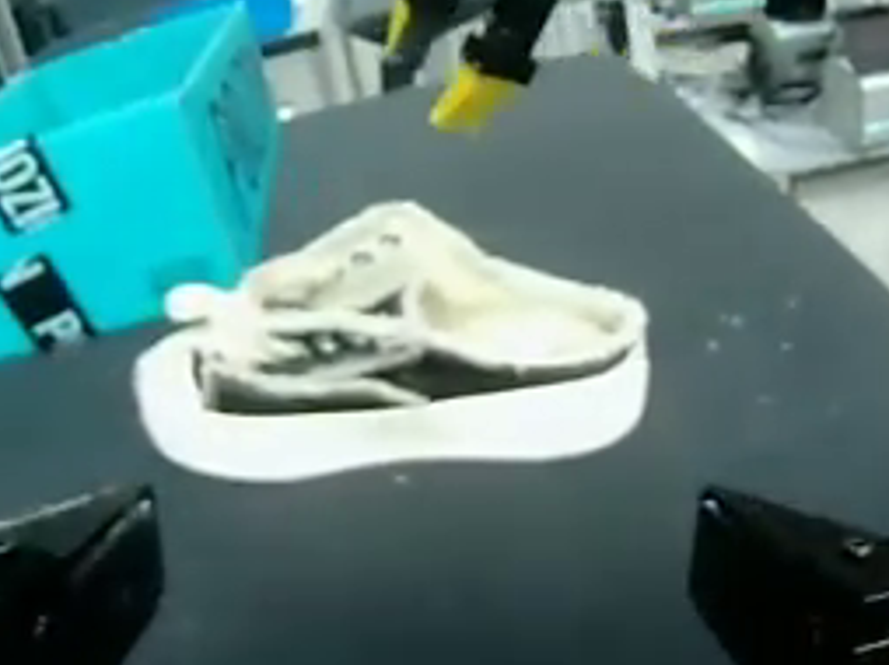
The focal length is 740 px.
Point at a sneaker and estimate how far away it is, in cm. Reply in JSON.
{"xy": [390, 344], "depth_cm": 30.6}
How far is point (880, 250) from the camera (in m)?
1.567
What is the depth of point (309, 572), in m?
0.302
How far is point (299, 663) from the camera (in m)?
0.260
